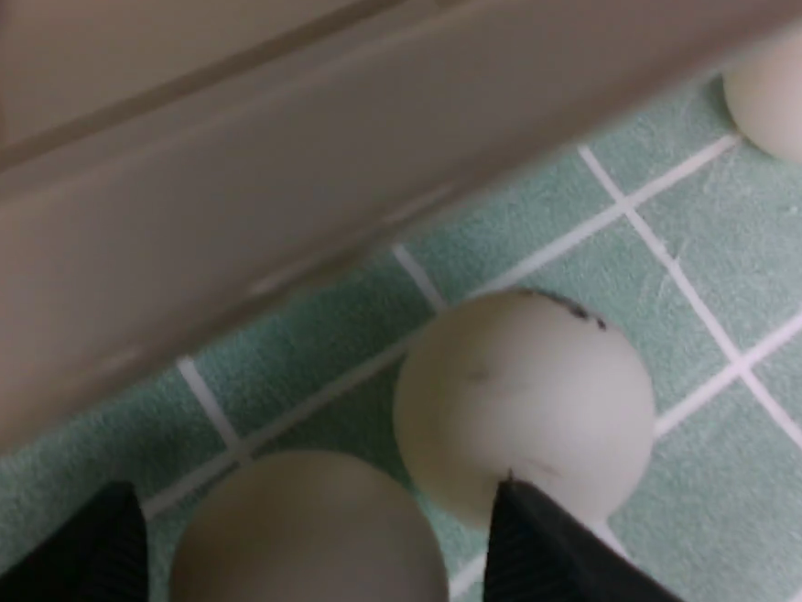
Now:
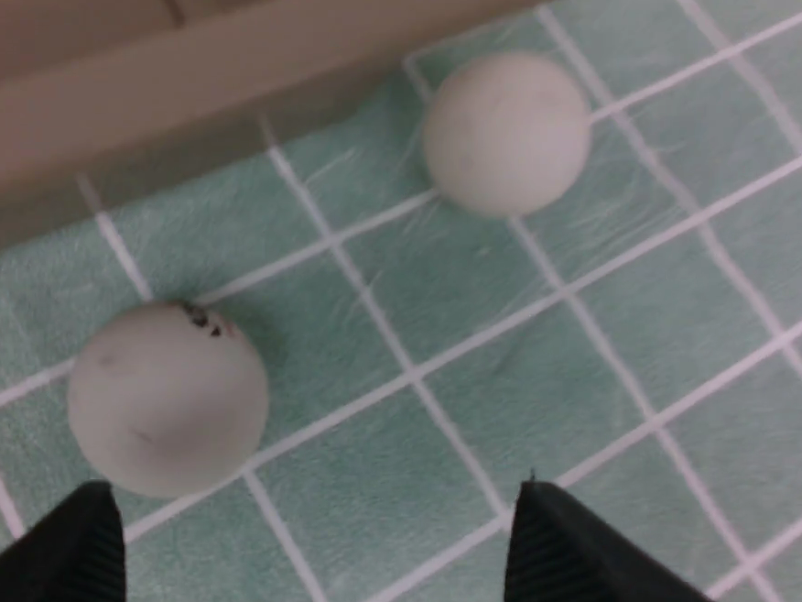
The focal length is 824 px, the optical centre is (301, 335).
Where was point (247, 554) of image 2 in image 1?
hidden
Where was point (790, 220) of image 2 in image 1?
out of view
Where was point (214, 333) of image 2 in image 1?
[600, 326]
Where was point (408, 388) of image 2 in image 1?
[741, 379]
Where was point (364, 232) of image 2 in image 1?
[660, 192]
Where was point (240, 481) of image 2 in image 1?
hidden
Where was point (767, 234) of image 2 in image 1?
out of view
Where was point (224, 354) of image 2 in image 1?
[618, 355]
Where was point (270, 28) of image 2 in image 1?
out of view
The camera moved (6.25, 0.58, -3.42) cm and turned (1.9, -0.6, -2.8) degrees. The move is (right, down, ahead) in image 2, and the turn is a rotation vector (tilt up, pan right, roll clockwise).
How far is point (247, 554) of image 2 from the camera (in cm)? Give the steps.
In image 1: hidden, so can't triangulate
Depth by eye ≈ 17.6 cm
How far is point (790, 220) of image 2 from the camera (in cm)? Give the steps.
In image 1: out of view, so can't triangulate
Depth by eye ≈ 23.5 cm
